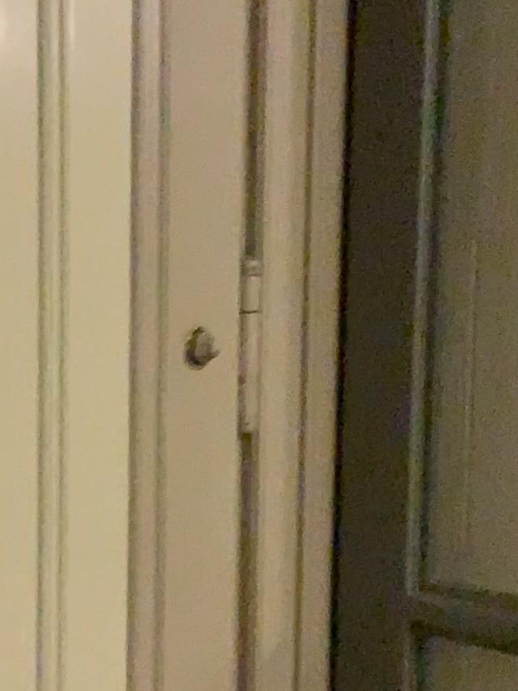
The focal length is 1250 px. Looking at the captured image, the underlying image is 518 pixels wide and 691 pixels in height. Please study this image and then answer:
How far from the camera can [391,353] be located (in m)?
1.83

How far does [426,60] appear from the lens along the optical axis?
1.75m

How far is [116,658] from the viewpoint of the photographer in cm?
155

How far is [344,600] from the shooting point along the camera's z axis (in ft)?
6.17

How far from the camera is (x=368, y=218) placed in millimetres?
1827

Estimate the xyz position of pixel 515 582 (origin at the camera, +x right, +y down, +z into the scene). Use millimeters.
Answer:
(400, 371, 1958)

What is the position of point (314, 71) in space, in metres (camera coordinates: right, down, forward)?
(0.08, -0.39, 1.80)

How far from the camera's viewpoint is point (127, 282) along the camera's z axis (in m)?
1.51

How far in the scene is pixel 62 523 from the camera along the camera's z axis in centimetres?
145

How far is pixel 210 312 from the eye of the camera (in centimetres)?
166

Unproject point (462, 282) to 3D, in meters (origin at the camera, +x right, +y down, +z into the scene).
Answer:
(0.30, -0.09, 1.88)

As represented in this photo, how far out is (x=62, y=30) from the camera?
1403 millimetres
